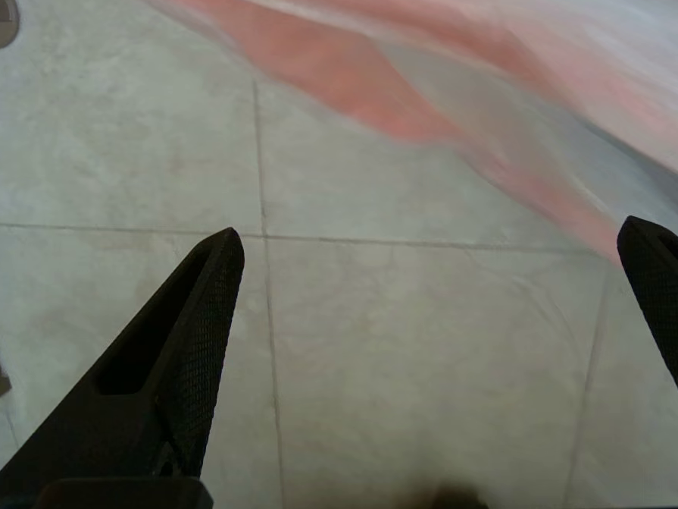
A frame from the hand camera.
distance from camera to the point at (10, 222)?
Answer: 0.505 meters
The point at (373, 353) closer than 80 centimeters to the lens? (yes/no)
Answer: Yes
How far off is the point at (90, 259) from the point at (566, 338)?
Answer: 0.456 meters
